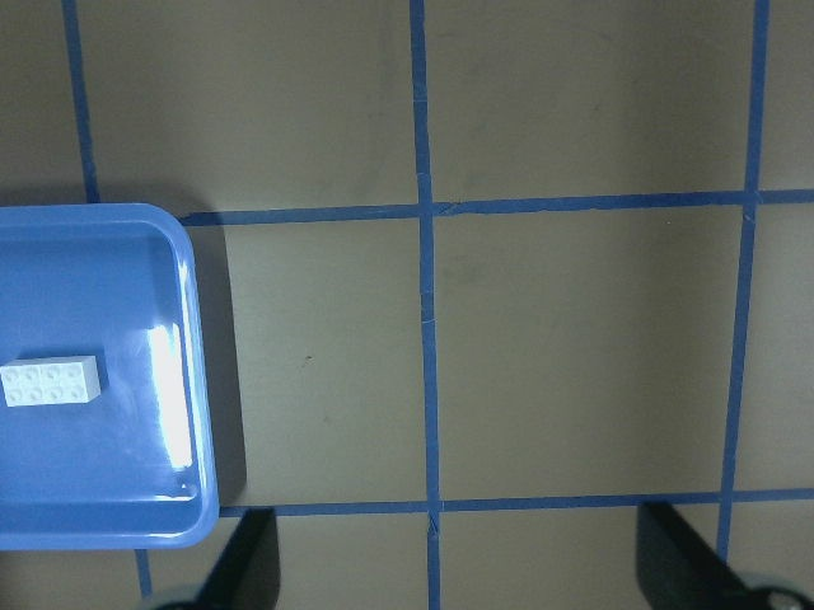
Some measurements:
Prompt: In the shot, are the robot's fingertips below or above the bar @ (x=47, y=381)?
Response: below

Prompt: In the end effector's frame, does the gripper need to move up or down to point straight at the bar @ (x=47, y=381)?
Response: down

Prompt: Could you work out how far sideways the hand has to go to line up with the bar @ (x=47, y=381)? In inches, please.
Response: 11.2 in to the left

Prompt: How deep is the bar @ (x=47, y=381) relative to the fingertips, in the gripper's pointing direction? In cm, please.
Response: 28.0 cm

